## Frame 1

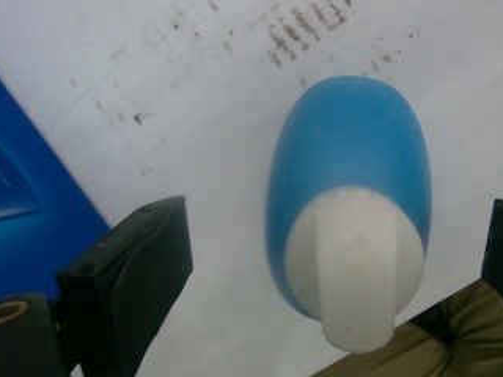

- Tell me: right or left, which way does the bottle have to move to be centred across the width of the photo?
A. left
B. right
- A. left
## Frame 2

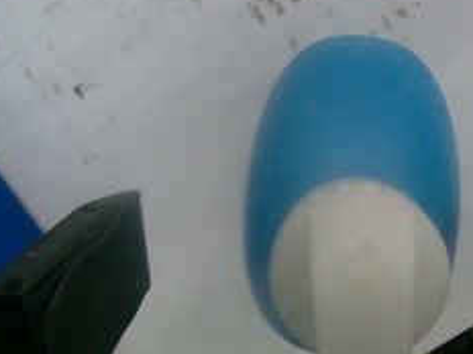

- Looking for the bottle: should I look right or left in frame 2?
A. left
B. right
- B. right
